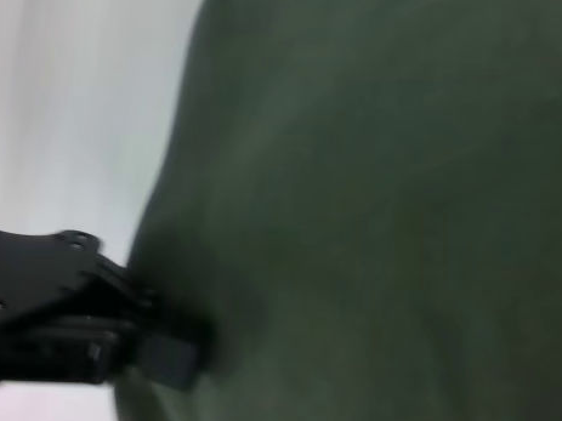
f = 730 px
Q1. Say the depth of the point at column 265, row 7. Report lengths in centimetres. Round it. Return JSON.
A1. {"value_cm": 31}

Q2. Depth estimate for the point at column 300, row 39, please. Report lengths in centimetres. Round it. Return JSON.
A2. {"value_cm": 29}

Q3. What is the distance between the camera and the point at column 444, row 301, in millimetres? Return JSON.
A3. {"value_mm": 234}

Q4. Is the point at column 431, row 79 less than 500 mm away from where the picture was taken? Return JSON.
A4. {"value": true}

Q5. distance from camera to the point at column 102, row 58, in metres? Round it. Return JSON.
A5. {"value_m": 0.41}

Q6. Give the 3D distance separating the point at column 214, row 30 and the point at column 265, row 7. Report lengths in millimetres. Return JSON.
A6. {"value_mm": 31}

